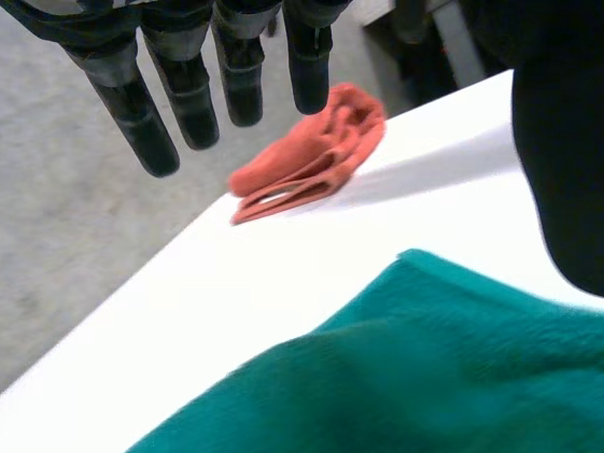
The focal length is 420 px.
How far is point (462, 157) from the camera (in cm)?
39.5
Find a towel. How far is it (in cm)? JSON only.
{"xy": [308, 166], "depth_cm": 53.7}
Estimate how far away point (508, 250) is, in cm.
24.9
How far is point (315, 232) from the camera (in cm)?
43.1
